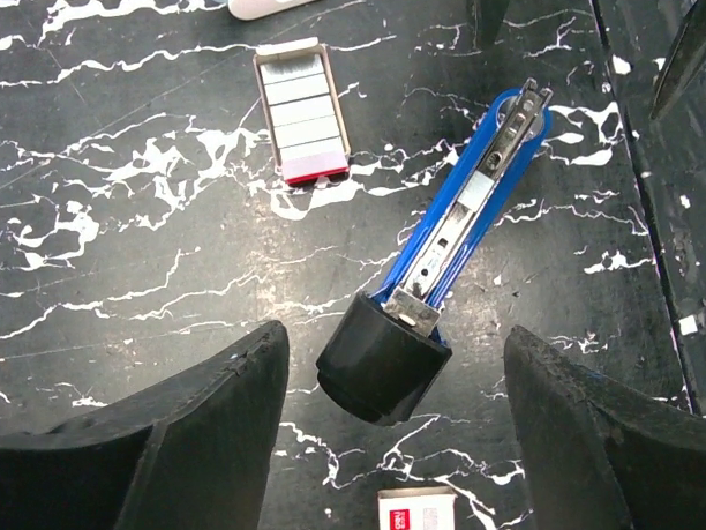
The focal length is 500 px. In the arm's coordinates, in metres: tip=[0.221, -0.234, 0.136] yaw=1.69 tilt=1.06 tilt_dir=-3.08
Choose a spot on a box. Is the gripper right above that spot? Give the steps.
Box: at (417, 522)
Spot straight below the gripper: (394, 333)
Gap right in the image ≈ 0.021 m
Gap up in the image ≈ -0.085 m
Image right, in the arm's axes = (cos(yaw), sin(yaw)) = (cos(1.69), sin(1.69)) = (-0.119, 0.993)
Image up, in the arm's axes = (-sin(yaw), cos(yaw)) = (-0.993, -0.119)
Move = gap right × image right + gap up × image up = 0.021 × (-0.119, 0.993) + (-0.085) × (-0.993, -0.119) = (0.082, 0.031) m
New position = tip + move = (0.221, -0.234) + (0.082, 0.031) = (0.303, -0.203) m
Length of the move = √(0.082² + 0.031²) = 0.088 m
Lined up (within 0.02 m)? 0.088 ≥ 0.02, so no
